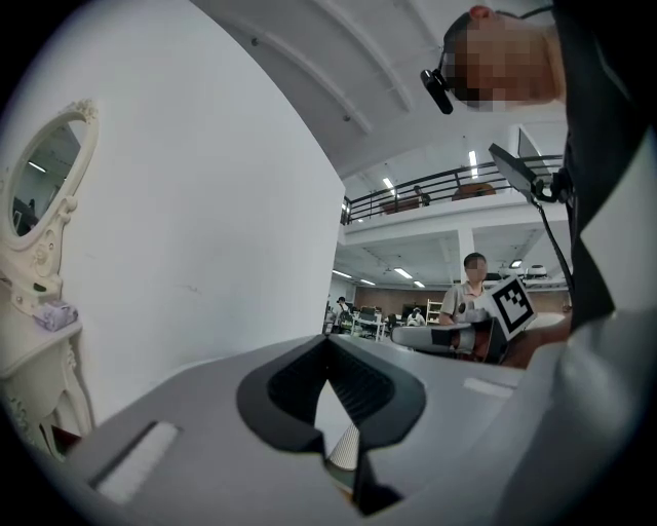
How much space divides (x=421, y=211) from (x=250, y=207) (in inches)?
103.42

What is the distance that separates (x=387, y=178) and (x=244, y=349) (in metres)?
5.961

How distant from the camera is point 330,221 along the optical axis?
110.2 centimetres

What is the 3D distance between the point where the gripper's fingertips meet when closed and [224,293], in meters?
0.674

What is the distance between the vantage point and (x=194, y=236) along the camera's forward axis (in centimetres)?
52.0

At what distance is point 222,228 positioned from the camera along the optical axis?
1.983 feet

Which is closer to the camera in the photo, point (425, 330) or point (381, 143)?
point (425, 330)

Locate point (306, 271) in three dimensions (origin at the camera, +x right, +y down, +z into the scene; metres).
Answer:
(-0.128, 0.051, 0.931)

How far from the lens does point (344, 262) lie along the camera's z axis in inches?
198.86

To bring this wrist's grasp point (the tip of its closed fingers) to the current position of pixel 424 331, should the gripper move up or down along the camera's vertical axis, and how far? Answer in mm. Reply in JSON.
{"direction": "down", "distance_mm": 33}

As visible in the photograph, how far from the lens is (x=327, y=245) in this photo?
3.532 ft

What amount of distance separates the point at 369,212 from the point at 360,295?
3.405 meters

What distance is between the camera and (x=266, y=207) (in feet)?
2.489

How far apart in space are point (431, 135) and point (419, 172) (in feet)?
7.156

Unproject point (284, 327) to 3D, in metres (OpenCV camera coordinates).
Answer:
(-0.234, 0.352, 0.801)

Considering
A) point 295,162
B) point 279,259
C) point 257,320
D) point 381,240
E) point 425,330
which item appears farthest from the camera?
point 381,240

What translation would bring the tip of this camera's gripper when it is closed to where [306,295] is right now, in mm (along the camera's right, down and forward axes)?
(-136, 141, 812)

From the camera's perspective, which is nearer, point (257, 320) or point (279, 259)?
point (257, 320)

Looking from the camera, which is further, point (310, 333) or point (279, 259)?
point (310, 333)

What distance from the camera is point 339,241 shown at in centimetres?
335.7

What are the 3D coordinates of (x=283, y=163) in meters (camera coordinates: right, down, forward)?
(-0.267, -0.609, 0.835)

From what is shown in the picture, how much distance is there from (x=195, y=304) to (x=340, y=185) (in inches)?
49.76

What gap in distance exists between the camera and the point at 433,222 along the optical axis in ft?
7.263

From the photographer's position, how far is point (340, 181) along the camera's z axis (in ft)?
4.013

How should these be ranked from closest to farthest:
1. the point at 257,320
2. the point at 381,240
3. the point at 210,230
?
1. the point at 210,230
2. the point at 257,320
3. the point at 381,240

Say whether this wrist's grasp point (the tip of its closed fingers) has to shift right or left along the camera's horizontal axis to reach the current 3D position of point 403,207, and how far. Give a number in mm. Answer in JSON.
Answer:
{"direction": "right", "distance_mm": 1572}

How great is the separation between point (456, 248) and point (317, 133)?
17.487 feet
